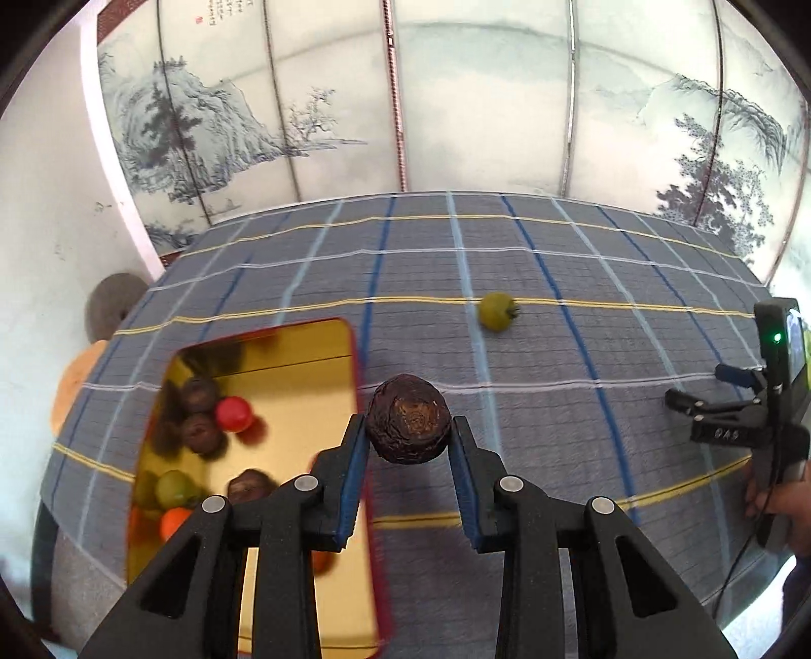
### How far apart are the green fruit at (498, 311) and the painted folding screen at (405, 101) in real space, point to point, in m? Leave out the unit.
0.751

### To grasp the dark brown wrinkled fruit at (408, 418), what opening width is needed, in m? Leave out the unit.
0.033

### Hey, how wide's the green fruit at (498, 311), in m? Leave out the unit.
0.037

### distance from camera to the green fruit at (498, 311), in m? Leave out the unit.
0.272

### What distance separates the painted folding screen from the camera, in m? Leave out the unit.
0.667

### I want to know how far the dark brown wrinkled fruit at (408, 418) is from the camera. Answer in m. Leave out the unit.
0.112

